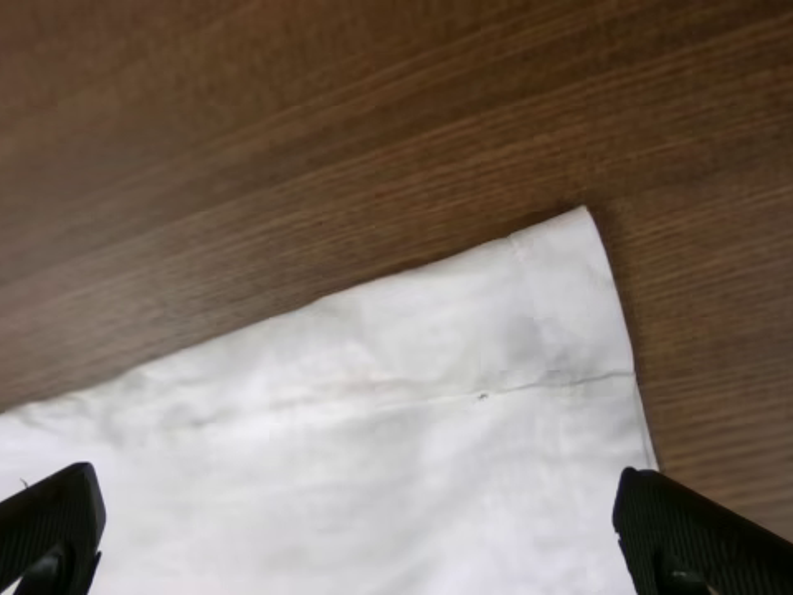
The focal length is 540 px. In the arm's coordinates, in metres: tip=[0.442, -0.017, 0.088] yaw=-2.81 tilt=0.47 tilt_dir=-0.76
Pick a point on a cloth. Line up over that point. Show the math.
Cloth: pixel (380, 447)
Spot straight below the gripper: (434, 392)
Offset right in the picture ~ -0.020 m
Offset up in the picture ~ -0.021 m
Picture right, in the arm's axes = (cos(yaw), sin(yaw)) = (cos(-2.81), sin(-2.81)) = (-0.946, -0.326)
Picture up, in the arm's axes = (-sin(yaw), cos(yaw)) = (0.326, -0.946)
Move = offset right * picture right + offset up * picture up = -0.020 * (-0.946, -0.326) + (-0.021) * (0.326, -0.946) = (0.012, 0.026) m
Target = tip + move = (0.442, -0.017) + (0.012, 0.026) = (0.454, 0.009) m
Distance to move = sqrt(0.012**2 + 0.026**2) = 0.029 m
Lined up to begin with (within 0.02 m)? 0.029 >= 0.02, so no
